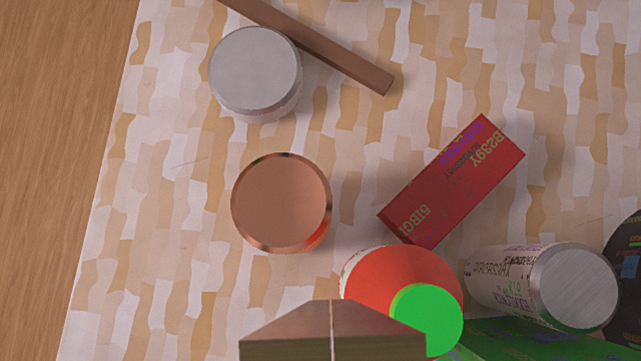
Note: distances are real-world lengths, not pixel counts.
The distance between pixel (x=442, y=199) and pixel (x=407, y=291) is 17.9 cm.
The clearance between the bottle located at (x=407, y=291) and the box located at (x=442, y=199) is 0.9 cm.
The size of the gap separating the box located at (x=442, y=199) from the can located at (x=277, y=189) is 4.1 cm.
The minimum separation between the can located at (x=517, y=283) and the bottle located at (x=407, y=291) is 4.2 cm.
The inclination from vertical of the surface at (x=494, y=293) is 0 deg.
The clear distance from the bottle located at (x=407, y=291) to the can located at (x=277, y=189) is 2.8 cm.
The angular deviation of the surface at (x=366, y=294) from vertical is 28 deg.
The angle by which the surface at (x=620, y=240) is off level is 85 deg.
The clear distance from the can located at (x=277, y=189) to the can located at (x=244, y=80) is 5.8 cm.
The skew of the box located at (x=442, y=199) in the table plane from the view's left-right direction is 44 deg.
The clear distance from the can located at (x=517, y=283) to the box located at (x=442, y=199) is 3.2 cm.
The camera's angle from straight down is 10 deg.
